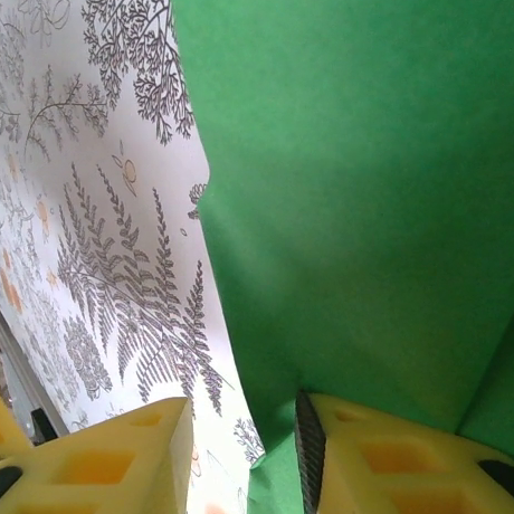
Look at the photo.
Looking through the camera, the green sheet at (386, 182) is about 7 cm away.
Judging by the wrist camera, the tool tip reaches alignment with the green sheet at (386, 182) by moving up.
Measured against the claw, the green sheet at (386, 182) lies right.
